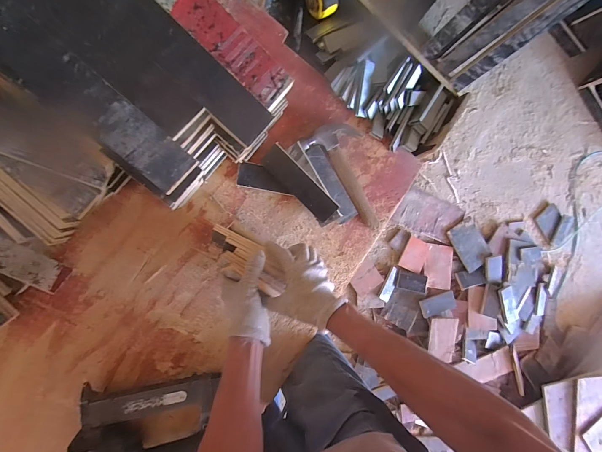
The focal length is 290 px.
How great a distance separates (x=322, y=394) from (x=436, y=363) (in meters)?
0.23

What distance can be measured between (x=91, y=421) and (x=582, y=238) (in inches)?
86.61

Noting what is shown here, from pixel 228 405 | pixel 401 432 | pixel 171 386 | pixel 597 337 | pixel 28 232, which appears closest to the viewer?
pixel 228 405

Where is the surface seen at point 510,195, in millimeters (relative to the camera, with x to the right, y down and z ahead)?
(1065, -153, 1448)

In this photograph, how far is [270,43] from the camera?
1.794 ft

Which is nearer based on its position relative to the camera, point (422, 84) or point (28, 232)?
point (28, 232)

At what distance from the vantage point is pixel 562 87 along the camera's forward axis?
1411mm

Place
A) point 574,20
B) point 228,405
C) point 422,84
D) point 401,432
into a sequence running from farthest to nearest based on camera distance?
point 574,20, point 422,84, point 401,432, point 228,405

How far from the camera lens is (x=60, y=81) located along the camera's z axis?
35.3 cm

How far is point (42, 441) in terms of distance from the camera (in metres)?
0.52

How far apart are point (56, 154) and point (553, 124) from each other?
1.96 metres

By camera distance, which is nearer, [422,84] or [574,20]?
[422,84]

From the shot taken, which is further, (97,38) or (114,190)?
(114,190)

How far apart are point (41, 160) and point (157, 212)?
17.2 cm

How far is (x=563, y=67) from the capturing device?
1379mm

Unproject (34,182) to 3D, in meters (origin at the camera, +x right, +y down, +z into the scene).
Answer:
(-0.400, -0.065, 0.429)

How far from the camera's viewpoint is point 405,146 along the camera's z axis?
2.046 ft

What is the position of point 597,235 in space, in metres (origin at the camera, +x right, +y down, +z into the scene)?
(1.653, 0.051, 1.592)

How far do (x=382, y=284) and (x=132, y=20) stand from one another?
4.100ft

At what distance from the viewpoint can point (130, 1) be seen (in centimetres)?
36.3

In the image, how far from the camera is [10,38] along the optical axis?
0.34 meters

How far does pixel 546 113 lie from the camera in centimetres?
142.7

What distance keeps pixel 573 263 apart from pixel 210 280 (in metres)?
1.95
